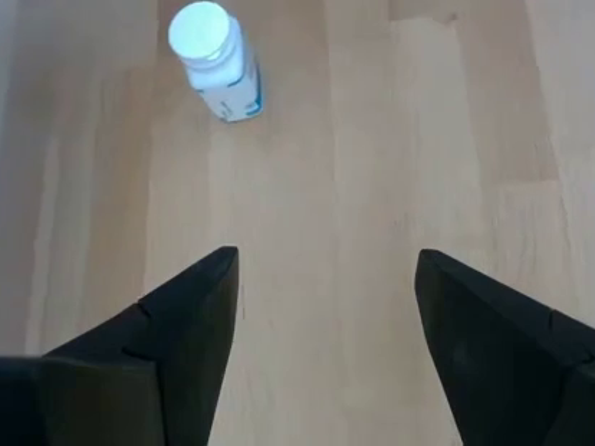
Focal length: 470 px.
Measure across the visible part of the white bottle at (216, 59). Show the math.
Real size ≈ 8.9 cm
Opposite edges: (189, 4), (246, 119)
Apparent size = √((246 - 189)² + (119 - 4)²) = 128 px
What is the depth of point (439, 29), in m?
0.335
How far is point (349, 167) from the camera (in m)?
0.324
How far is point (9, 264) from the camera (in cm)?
36.1
